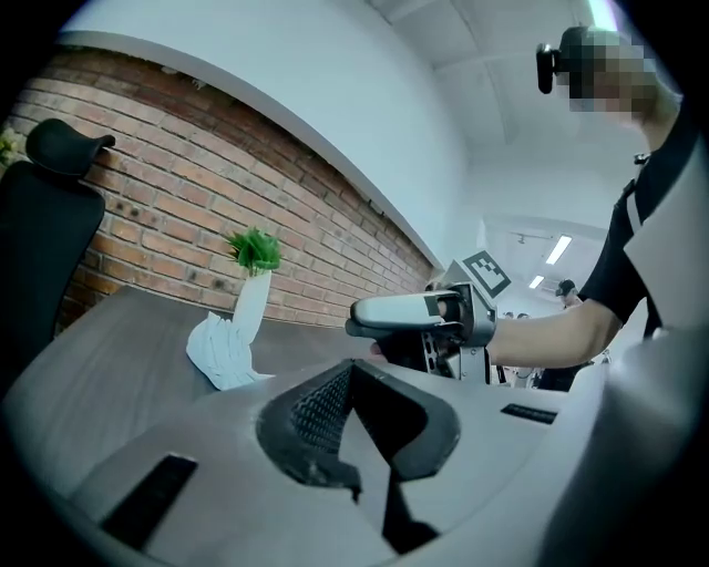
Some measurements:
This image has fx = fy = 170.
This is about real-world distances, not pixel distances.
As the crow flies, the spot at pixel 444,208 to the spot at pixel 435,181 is 258 millimeters.
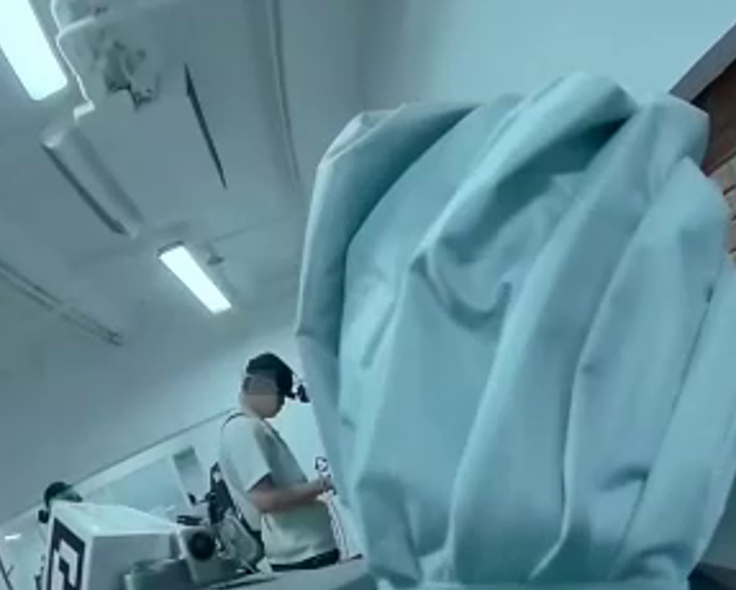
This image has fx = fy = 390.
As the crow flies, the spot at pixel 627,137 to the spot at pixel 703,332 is 41 millimeters.
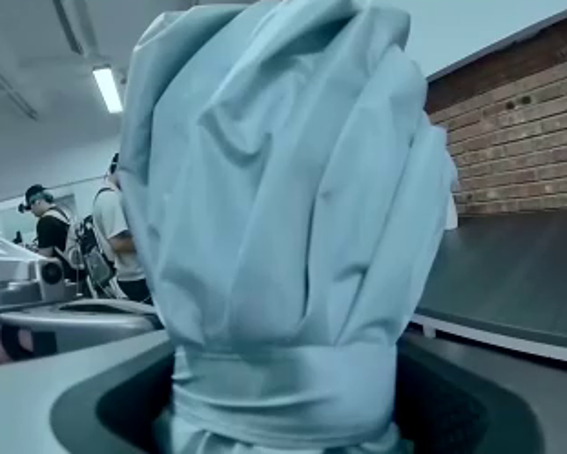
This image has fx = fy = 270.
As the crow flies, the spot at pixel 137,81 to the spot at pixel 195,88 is 20 millimeters.
